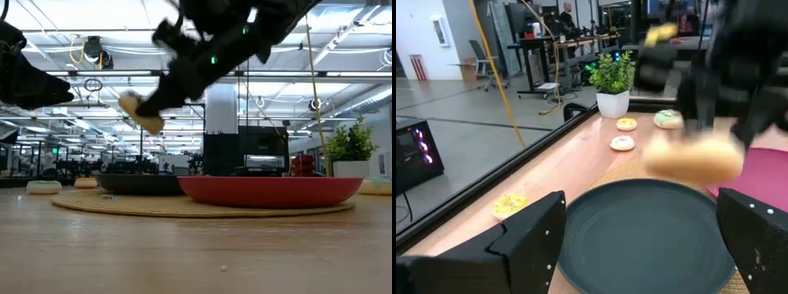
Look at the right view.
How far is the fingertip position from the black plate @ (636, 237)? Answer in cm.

approx. 21.0 cm

